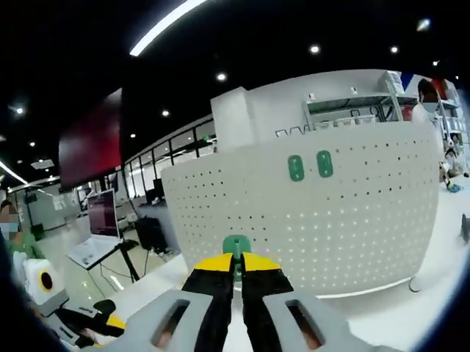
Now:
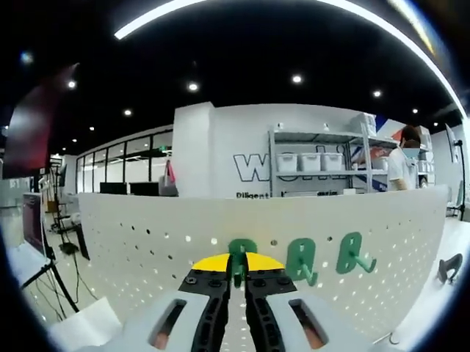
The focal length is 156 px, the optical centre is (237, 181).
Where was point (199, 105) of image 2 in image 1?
[232, 91]
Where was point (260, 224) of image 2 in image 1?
[272, 150]
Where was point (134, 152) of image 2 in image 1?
[179, 147]
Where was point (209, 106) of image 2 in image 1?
[242, 91]
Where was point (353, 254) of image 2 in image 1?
[328, 163]
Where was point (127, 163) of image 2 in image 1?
[174, 158]
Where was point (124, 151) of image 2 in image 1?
[169, 148]
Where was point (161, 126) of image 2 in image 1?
[200, 118]
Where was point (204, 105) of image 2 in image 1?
[237, 90]
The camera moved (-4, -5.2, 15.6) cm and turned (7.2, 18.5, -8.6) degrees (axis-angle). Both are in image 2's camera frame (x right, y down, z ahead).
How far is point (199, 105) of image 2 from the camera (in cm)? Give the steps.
Match in image 1: (232, 91)
Lens distortion: too large to triangulate
Depth ~ 245.9 cm
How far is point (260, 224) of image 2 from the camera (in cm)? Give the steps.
Match in image 1: (272, 150)
Lens distortion: small
Corrected for the turn = (272, 150) rotated by (-7.2, -18.5, 8.6) degrees = (224, 172)
Parallax in y = 172 - 224 = -52 px
Pixels from centre = 172 - 181 = -9 px
Depth = (focal length * move down - pixels from centre * move ahead) / parallax = (156 * (-5.2) - (-9) * 15.6) / (-52) = (-811.2 - (-140.4)) / (-52) = -670.8 / (-52) = 12.9 cm
